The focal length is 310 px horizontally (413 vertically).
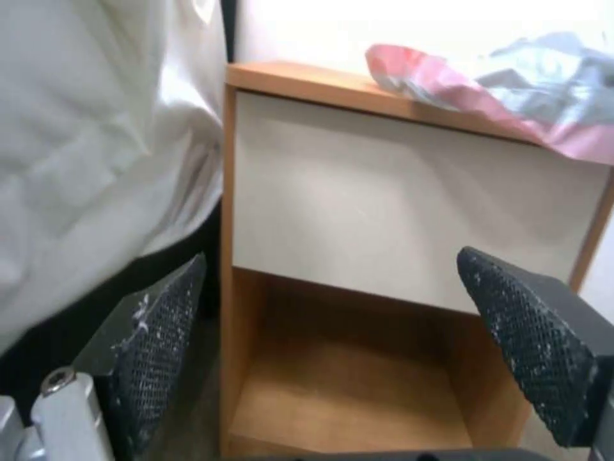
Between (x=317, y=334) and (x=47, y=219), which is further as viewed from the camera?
(x=317, y=334)

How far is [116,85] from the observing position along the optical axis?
6.38 inches

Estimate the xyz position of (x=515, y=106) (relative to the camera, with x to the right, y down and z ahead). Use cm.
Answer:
(17.8, -8.3, 26.4)

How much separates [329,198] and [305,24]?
0.36m

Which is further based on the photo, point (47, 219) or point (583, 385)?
point (47, 219)

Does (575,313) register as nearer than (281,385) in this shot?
Yes

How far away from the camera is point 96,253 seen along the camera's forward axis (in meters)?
0.23

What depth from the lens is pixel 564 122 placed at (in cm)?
26.6

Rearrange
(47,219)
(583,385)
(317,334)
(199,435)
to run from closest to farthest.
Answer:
(583,385)
(47,219)
(199,435)
(317,334)

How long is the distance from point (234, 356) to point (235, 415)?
0.10 metres

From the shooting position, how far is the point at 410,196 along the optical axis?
324 mm

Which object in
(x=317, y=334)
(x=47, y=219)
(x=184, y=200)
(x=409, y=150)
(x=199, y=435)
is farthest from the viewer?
(x=317, y=334)

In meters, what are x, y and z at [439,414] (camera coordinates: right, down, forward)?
(0.229, 0.230, 0.537)

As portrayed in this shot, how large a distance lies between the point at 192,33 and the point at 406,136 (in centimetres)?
27.2

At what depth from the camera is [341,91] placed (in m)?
0.29

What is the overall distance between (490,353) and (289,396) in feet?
1.06

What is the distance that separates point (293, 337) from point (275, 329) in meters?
0.04

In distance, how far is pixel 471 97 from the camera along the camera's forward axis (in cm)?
26.3

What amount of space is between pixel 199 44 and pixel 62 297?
0.29 m

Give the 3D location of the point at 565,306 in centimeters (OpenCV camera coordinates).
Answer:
(6.9, 1.4, 8.3)

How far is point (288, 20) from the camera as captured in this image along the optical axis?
0.57 metres

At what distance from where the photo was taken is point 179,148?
35.7cm

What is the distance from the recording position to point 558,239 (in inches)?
12.70
